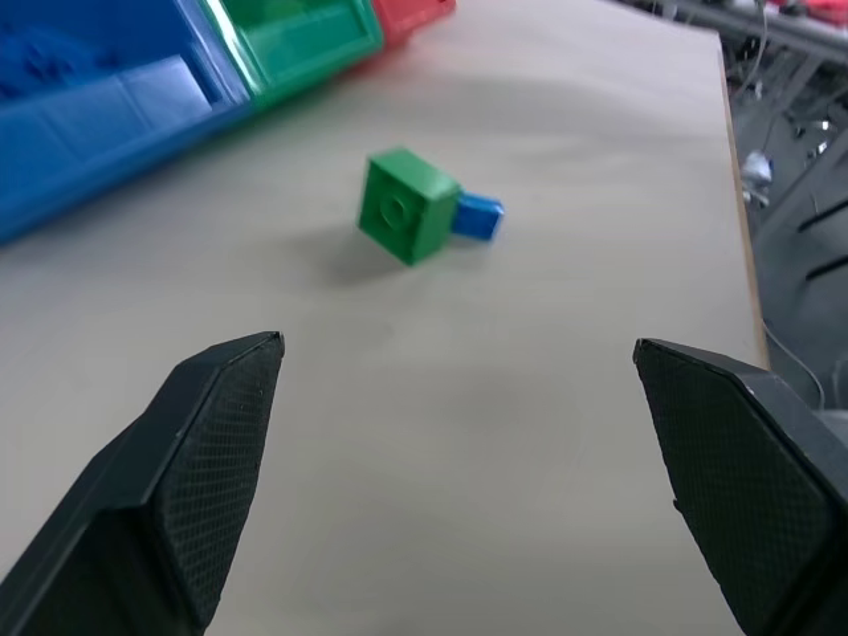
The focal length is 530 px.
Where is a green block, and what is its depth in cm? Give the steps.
Pixel: (411, 198)
Opposite edges: (366, 181), (449, 233)
Span in the image = √((449 − 366)² + (233 − 181)²) = 98 px
True span ≈ 3.9 cm
Distance from the camera = focal length × true span / span in the image = 530 × 3.9 / 98 = 21.1 cm
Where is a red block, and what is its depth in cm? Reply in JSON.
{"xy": [402, 25], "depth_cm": 29.8}
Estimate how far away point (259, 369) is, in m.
0.089
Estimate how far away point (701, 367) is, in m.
0.081
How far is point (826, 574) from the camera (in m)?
0.058
